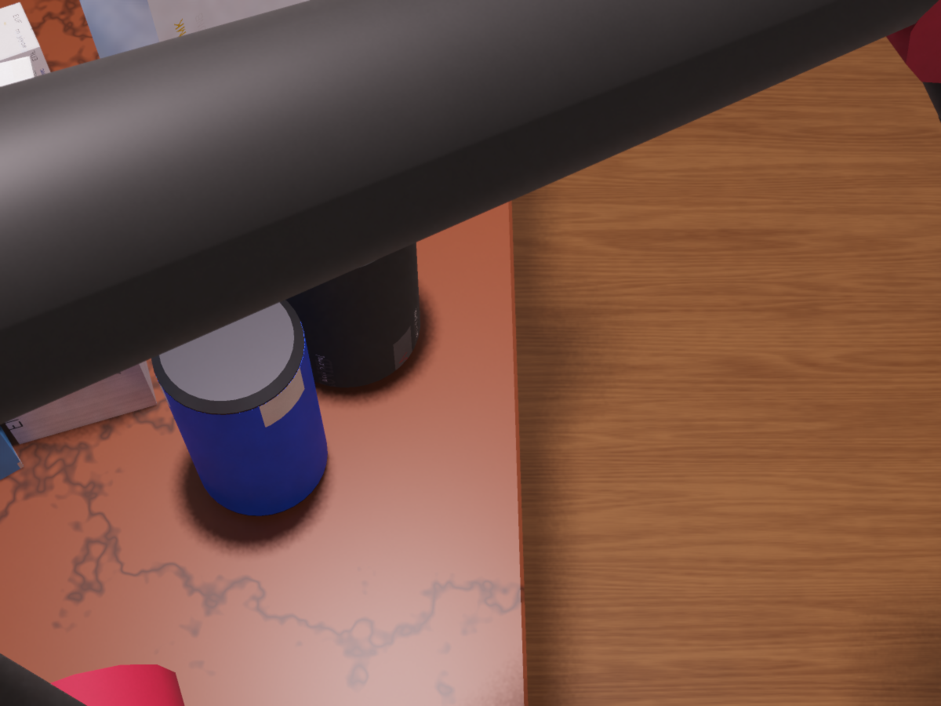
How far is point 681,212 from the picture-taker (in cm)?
162.2

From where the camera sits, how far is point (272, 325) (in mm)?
558

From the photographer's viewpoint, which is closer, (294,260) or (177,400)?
(294,260)

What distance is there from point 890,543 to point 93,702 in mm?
1128

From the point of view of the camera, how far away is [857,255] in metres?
1.593

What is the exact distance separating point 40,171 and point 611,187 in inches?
57.35

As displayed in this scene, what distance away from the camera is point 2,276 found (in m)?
0.211

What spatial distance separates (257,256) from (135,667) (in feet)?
0.894

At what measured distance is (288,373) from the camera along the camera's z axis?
1.799ft

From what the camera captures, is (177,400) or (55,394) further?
(177,400)

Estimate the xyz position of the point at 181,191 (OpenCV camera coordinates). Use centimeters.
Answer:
(-5.2, -2.9, 23.0)

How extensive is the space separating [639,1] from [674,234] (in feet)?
4.338

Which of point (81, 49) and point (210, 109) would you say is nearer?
point (210, 109)

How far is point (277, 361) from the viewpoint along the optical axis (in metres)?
0.549

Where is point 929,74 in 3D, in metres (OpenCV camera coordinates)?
(0.155, -0.094, 0.433)

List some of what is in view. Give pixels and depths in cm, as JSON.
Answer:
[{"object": "can", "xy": [248, 411], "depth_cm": 54.3}]

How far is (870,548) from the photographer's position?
4.611 ft

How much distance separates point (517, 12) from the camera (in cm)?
28.3
